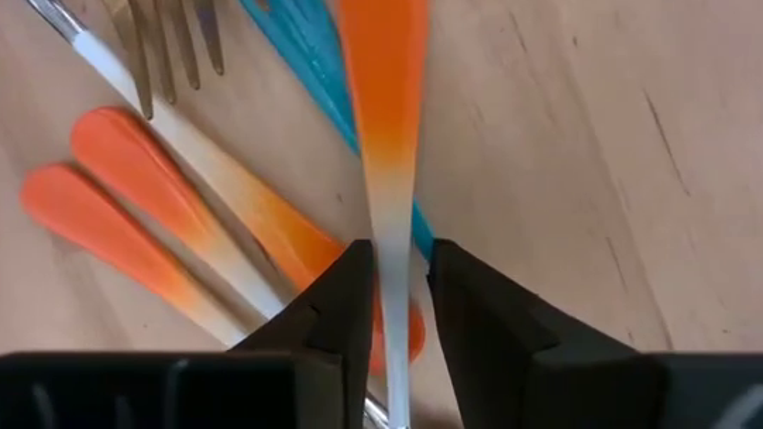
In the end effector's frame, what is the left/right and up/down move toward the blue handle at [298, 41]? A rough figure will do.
left: 3 centimeters and up: 5 centimeters
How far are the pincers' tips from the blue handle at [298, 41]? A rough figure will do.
6 centimeters
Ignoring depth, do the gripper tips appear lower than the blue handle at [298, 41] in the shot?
yes
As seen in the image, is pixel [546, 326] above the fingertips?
no
